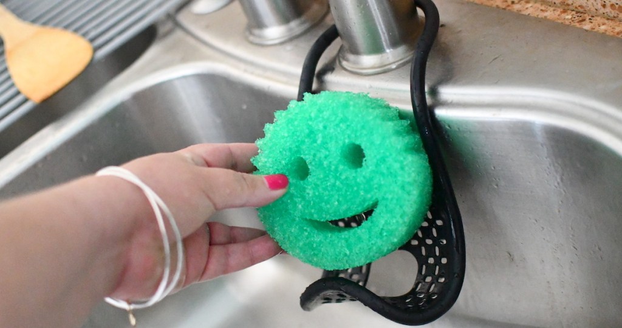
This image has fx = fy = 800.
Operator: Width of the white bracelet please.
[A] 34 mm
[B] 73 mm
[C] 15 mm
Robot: B
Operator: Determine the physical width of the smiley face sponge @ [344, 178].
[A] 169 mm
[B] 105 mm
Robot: B
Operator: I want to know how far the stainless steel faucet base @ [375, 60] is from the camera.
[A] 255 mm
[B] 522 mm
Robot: B
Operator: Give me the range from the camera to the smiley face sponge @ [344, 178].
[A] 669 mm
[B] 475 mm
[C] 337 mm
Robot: B
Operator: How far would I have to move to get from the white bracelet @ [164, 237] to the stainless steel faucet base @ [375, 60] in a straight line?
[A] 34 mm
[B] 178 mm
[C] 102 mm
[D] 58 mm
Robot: B
